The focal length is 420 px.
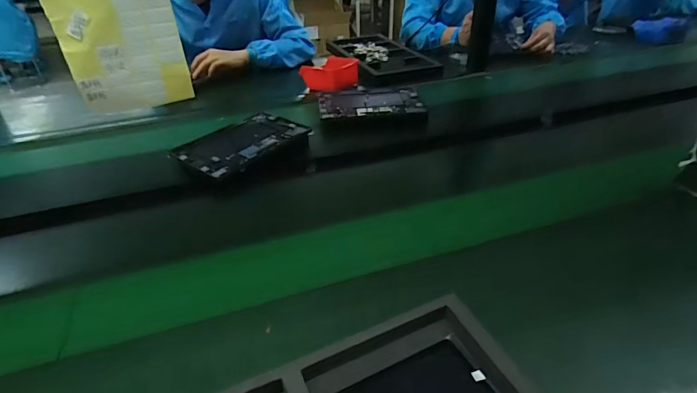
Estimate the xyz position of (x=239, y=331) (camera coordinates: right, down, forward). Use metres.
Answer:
(-0.134, 0.165, 0.514)

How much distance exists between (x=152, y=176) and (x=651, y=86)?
1553 mm

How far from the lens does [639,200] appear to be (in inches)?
31.84

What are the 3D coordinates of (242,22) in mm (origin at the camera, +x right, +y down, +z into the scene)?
(-349, -573, 1388)

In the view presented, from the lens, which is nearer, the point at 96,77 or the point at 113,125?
the point at 96,77

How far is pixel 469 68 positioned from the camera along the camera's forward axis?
4.003ft

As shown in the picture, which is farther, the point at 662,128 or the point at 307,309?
the point at 662,128

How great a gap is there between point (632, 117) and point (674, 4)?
4.162ft

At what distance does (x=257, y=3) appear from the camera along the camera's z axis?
1.33 metres

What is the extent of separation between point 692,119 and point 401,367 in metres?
0.65

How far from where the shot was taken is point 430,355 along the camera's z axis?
1.538ft

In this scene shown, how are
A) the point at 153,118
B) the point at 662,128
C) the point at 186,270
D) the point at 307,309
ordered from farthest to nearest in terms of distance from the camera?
the point at 153,118
the point at 662,128
the point at 186,270
the point at 307,309

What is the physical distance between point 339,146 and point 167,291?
0.52 m

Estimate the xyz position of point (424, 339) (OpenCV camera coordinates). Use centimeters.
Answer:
(8.6, 16.2, 47.8)

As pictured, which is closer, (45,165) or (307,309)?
(307,309)

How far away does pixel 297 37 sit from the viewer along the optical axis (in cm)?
134.0

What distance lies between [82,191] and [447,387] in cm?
114.0

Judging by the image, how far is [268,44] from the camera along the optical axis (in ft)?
4.15

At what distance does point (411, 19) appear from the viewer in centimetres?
143.9

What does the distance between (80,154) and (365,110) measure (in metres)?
0.78

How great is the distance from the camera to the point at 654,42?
1314 mm

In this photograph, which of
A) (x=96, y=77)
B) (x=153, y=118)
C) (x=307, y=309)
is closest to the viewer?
(x=96, y=77)

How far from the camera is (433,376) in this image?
45.2 centimetres
